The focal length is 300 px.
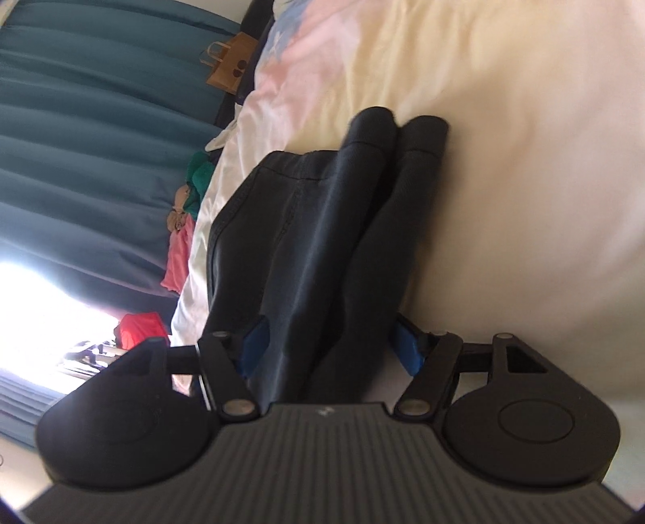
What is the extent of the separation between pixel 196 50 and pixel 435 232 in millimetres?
1806

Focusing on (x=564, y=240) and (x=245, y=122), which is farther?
(x=245, y=122)

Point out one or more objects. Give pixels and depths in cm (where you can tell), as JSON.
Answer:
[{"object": "trousers", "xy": [314, 225]}, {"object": "brown paper bag", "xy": [231, 69], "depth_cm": 121.8}, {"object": "cream bedding", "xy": [523, 161], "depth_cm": 10.5}, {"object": "teal curtain", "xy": [81, 121]}]

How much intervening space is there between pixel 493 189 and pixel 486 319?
0.186 feet

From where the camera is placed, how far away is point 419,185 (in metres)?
0.120

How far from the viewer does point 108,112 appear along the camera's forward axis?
1132mm

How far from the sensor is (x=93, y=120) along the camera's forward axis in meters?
1.101

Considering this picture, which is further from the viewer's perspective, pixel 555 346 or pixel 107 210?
pixel 107 210

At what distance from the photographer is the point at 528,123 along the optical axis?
0.102m

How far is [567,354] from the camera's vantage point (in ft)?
0.255

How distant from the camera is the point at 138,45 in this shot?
3.689 ft

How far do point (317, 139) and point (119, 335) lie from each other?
134.0 centimetres

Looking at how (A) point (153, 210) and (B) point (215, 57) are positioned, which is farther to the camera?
(A) point (153, 210)

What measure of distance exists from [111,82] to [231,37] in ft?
2.431

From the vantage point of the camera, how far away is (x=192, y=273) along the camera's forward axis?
50.7 centimetres

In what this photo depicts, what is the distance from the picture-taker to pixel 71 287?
117.7 cm

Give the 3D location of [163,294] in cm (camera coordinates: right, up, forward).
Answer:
(-88.8, -22.5, 142.9)

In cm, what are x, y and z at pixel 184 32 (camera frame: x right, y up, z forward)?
(-83.5, 126.6, 124.2)
